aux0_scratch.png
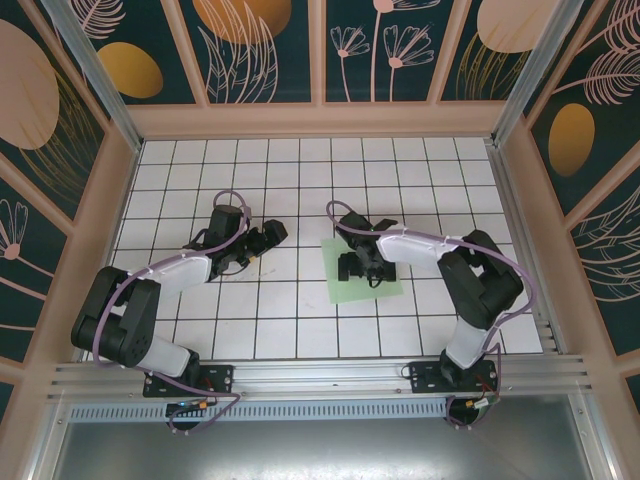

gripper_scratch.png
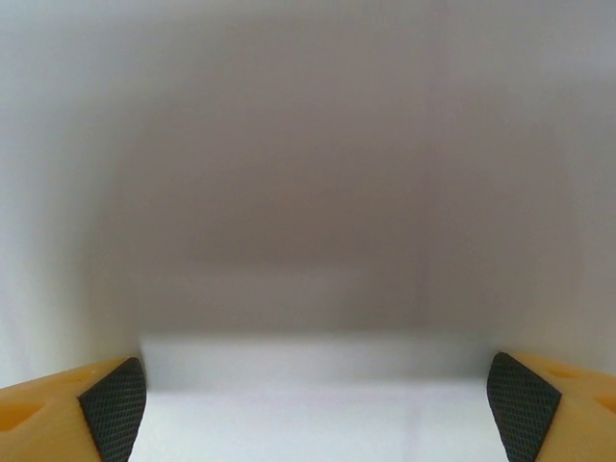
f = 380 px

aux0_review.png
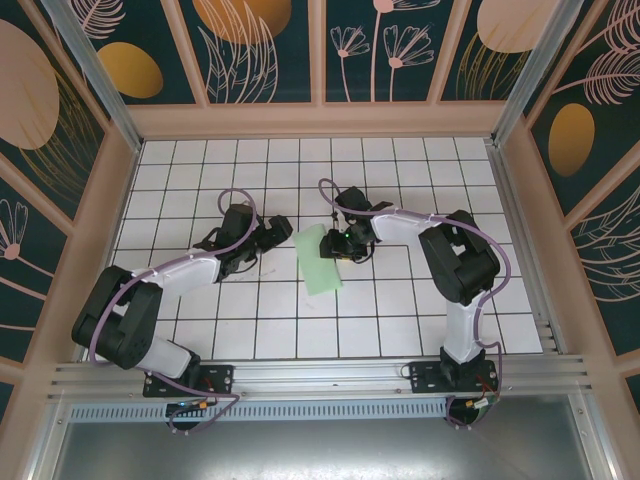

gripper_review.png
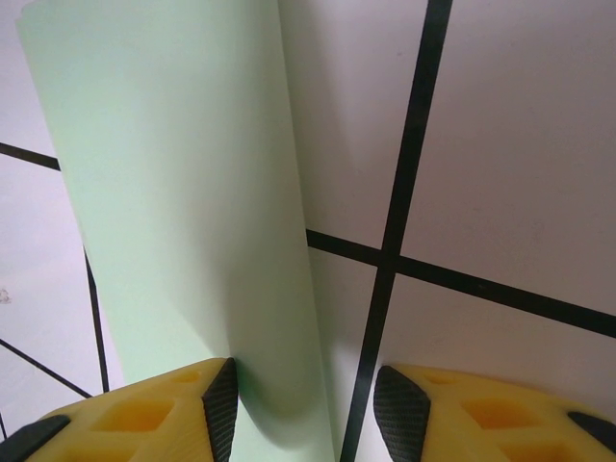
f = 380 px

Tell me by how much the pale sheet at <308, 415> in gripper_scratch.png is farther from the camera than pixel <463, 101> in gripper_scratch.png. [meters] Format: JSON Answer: {"estimate_m": 0.026}
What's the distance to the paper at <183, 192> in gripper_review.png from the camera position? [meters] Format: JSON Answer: {"estimate_m": 0.089}
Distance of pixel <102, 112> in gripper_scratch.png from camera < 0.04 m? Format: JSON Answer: {"estimate": false}
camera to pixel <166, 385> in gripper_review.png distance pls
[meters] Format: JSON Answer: {"estimate_m": 0.075}
